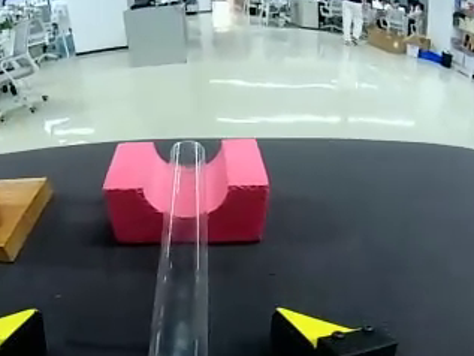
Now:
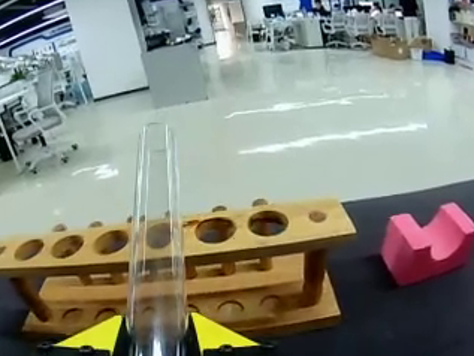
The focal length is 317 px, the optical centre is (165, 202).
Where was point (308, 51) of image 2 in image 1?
[302, 31]
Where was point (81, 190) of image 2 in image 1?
[41, 141]
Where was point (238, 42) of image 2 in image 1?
[235, 14]
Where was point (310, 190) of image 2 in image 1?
hidden
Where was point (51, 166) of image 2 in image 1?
[20, 116]
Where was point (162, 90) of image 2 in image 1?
[140, 50]
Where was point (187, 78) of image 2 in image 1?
[168, 40]
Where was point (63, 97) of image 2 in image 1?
[46, 49]
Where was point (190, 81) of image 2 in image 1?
[171, 44]
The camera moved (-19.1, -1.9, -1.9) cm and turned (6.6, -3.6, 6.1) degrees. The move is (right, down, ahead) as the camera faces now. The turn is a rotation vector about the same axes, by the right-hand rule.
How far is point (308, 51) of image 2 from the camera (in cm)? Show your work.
Same point in image 1: (302, 31)
Lens distortion: too large to triangulate
Depth by eye ≈ 519.5 cm
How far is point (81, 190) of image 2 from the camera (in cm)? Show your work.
Same point in image 1: (41, 141)
Lens distortion: too large to triangulate
Depth by eye ≈ 236.7 cm
